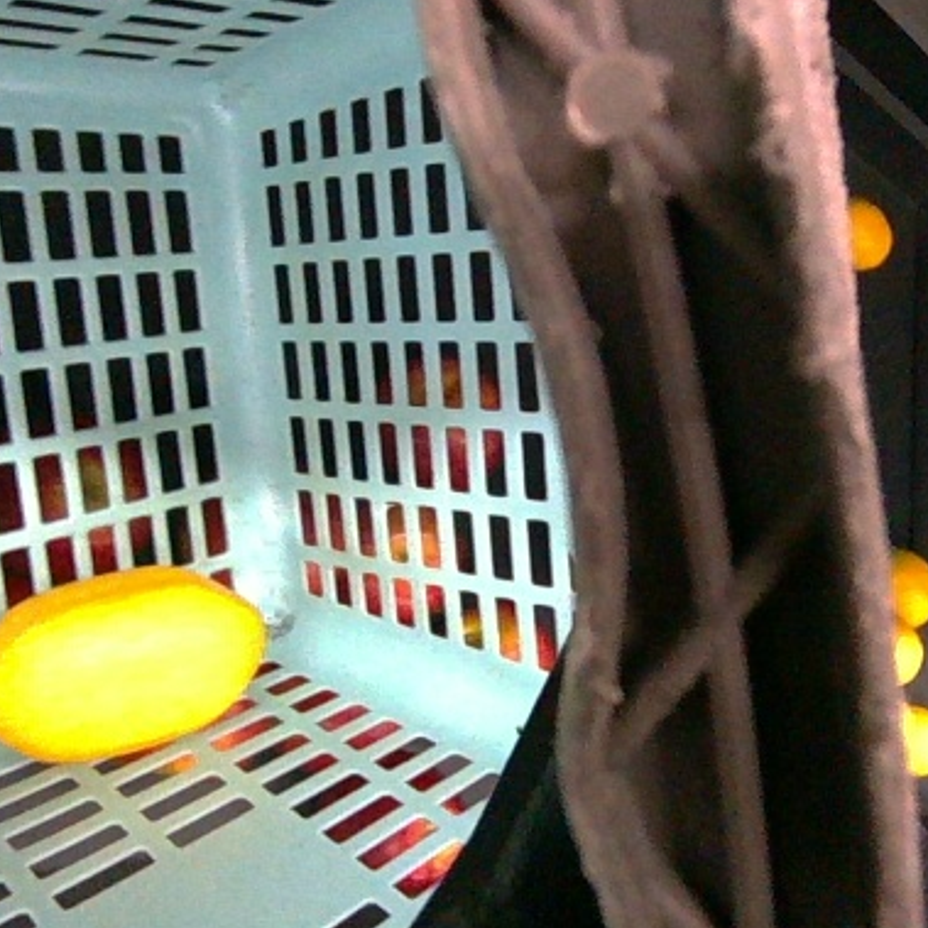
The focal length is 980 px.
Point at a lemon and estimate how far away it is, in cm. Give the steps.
Location: (116, 659)
Edges: (94, 576), (138, 752)
Size in pixels = sqrt((138 - 94)**2 + (752 - 576)**2) = 181 px
Physical size ~ 5.3 cm
Depth = focal length * physical size / size in pixels = 980 * 5.3 / 181 = 28.7 cm
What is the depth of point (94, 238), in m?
0.30
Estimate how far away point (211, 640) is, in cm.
29.3
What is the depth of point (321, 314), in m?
0.32
